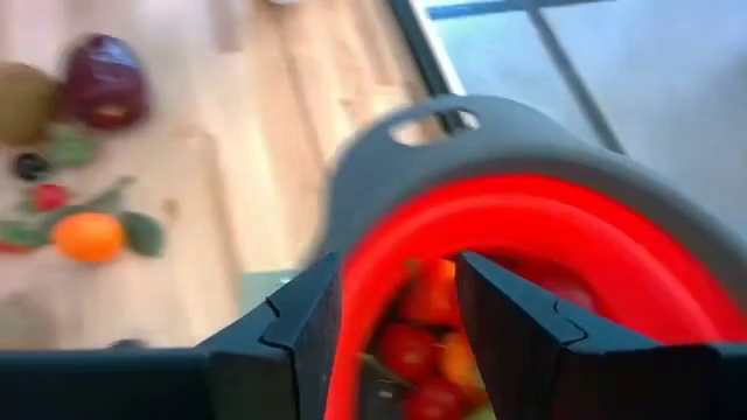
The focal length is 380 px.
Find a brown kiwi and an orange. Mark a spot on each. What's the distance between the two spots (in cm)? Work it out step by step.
Brown kiwi: at (29, 89), depth ≈ 31.0 cm
Orange: at (89, 232), depth ≈ 28.5 cm
Difference in the image plane ≈ 13.5 cm
Depth difference = 31.0 - 28.5 = 2.5 cm
Straight-line distance = √(difference in the image plane² + depth difference²) = √(13.5² + 2.5²) = 13.7 cm
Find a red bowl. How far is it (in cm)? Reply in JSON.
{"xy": [535, 216], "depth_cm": 17.2}
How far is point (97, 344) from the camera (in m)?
0.291
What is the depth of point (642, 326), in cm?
17.4
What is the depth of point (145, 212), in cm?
33.3
